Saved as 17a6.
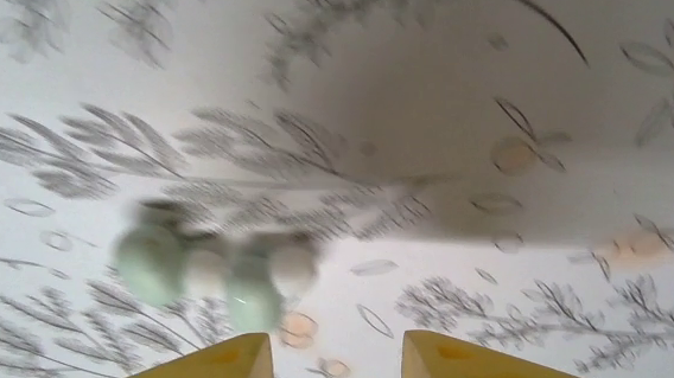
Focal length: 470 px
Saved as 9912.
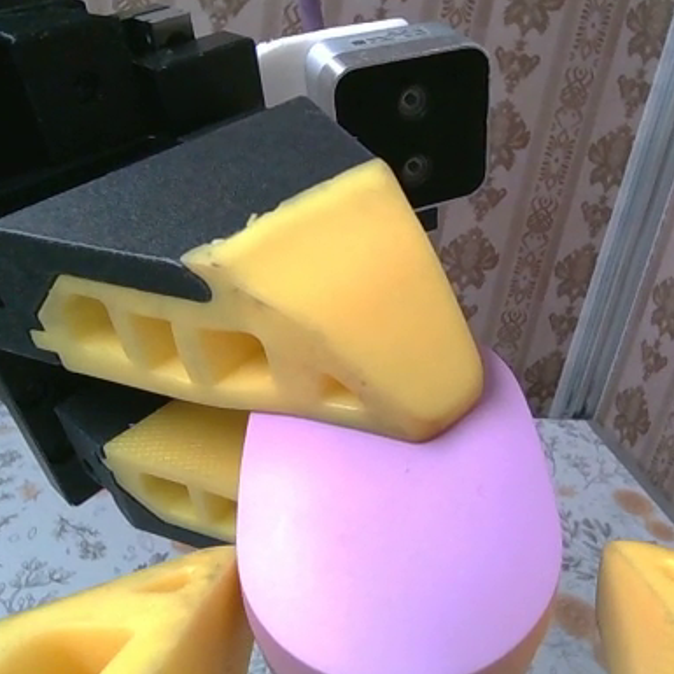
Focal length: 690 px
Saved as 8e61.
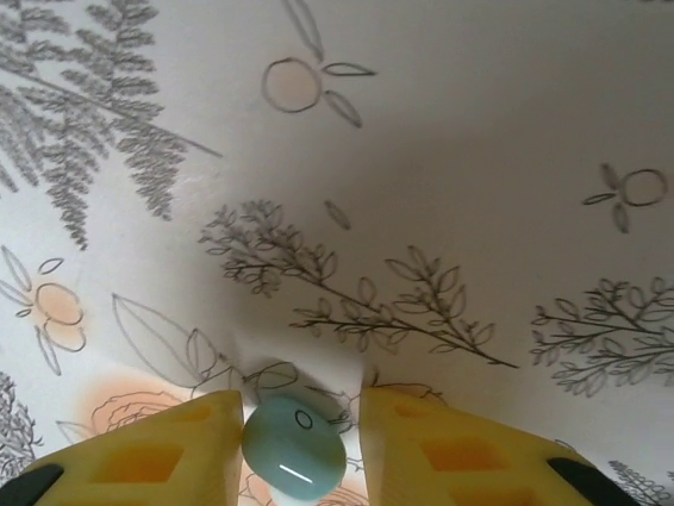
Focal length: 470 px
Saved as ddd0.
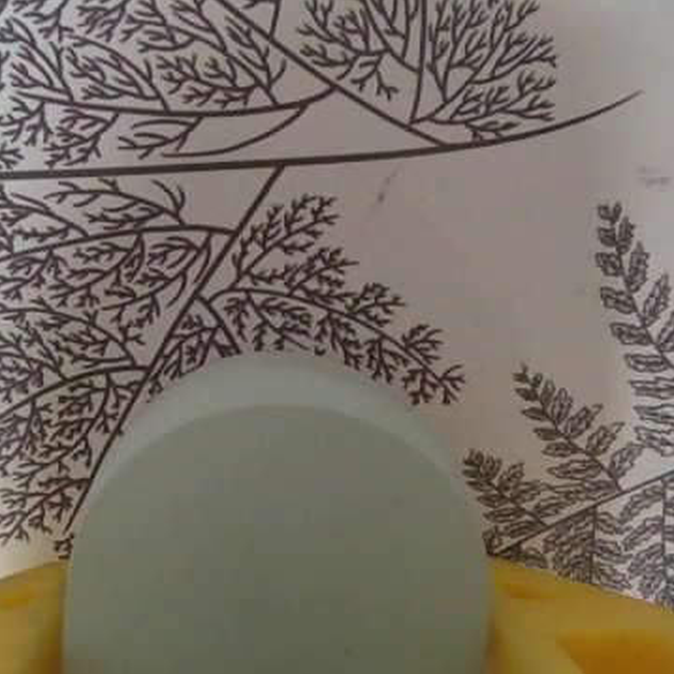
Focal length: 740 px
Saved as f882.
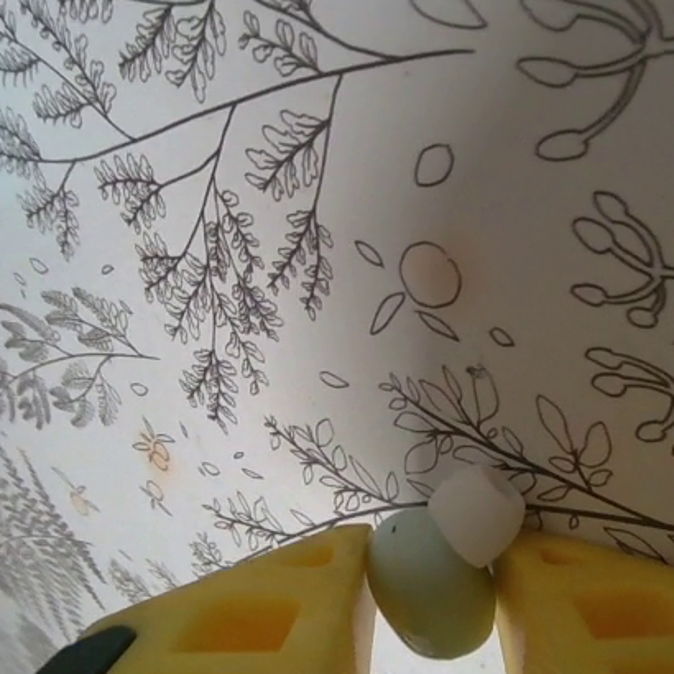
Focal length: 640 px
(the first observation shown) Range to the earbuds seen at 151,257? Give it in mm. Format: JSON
{"value_mm": 108}

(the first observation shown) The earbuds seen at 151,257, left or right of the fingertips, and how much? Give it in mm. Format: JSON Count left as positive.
{"left_mm": 43}

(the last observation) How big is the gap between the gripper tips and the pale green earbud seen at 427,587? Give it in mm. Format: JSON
{"value_mm": 10}

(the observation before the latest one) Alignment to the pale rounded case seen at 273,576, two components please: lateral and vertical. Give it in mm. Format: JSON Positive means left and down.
{"left_mm": 0, "down_mm": -20}

